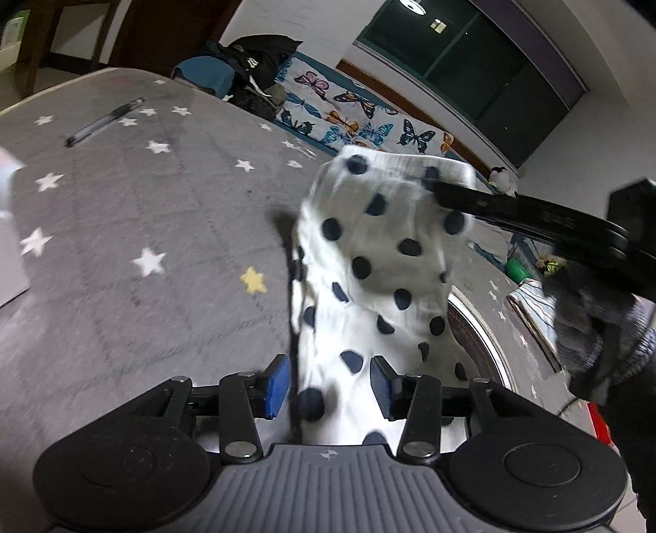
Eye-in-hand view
- Where in the image do you see the star-patterned grey mat, and how far from the camera (in m)?
- (135, 205), 0.19 m
- Estimate depth: the spot at (553, 165). Answer in m.
- From the viewpoint of this photo, the spot at (553, 165) is 2.12 m away.
- Estimate the distance between the camera and the spot at (342, 45). Answer in m.
- The distance from the camera to the spot at (342, 45) is 1.44 m.
- how far the spot at (379, 78) from the white polka-dot garment located at (381, 263)
Answer in m.
- The distance from the spot at (379, 78) to the white polka-dot garment located at (381, 263) is 2.36 m.
